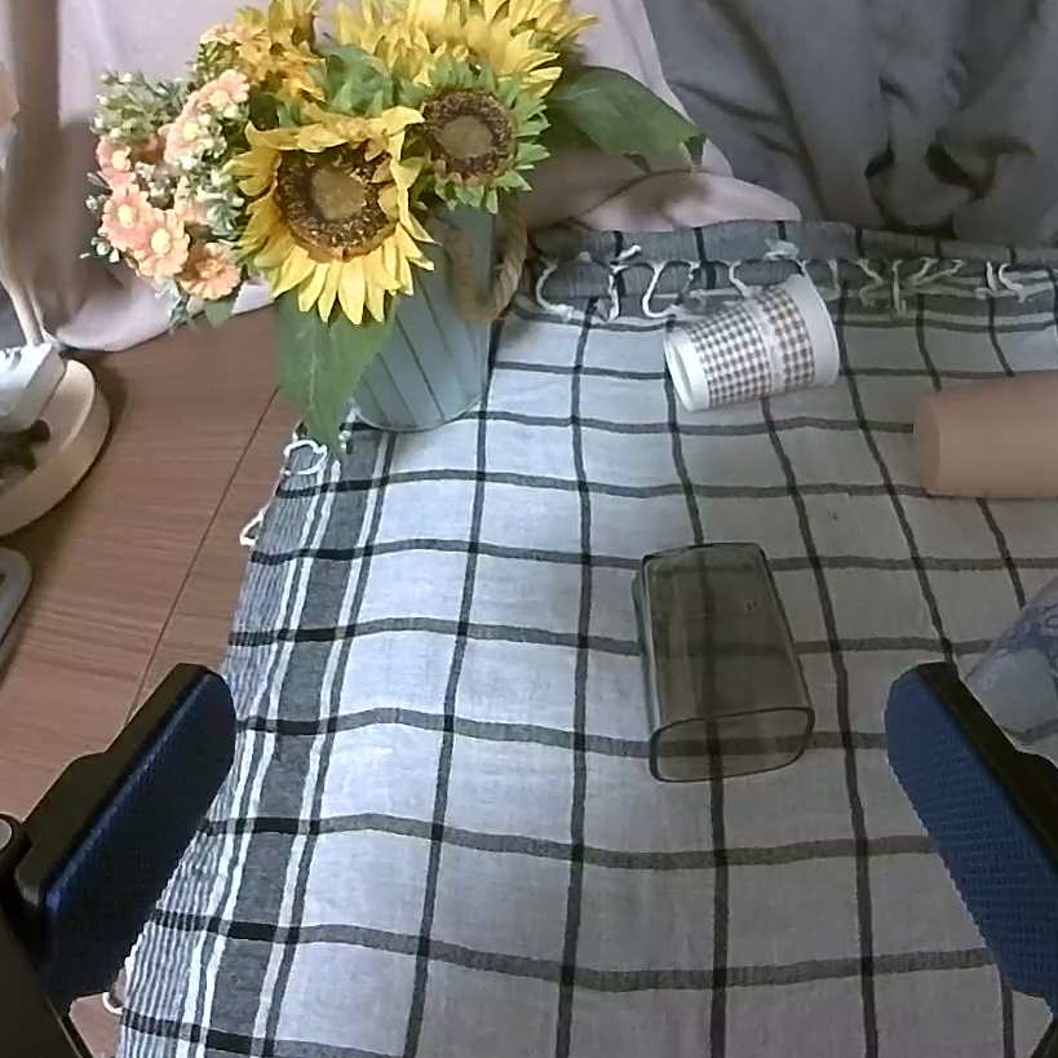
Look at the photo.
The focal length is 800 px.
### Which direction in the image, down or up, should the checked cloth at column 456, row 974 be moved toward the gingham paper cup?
Up.

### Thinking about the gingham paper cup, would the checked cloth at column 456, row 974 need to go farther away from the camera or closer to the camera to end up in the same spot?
Farther.

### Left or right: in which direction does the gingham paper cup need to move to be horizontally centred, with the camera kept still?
Left.

